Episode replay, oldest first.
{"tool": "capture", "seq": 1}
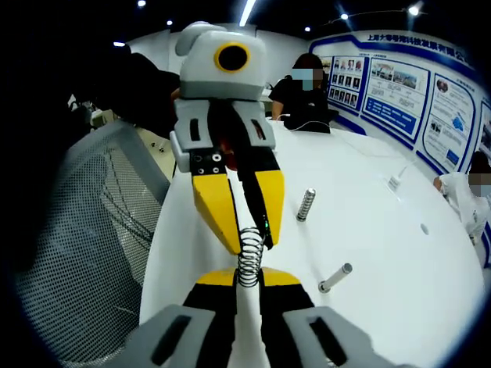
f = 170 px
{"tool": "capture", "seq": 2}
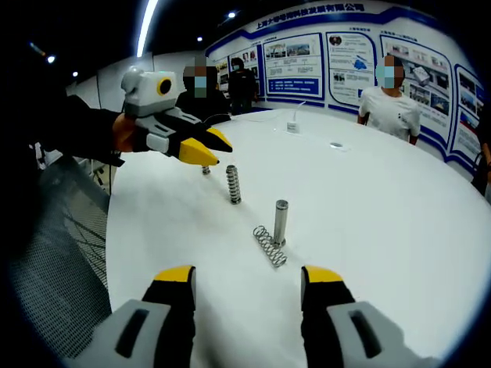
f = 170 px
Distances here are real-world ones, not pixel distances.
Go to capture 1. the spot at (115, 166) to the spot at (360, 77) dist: 3.28 m
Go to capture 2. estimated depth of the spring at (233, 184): 0.23 m
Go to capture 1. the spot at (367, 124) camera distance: 2.01 m
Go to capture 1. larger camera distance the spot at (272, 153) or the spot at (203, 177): the spot at (272, 153)
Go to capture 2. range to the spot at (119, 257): 0.16 m
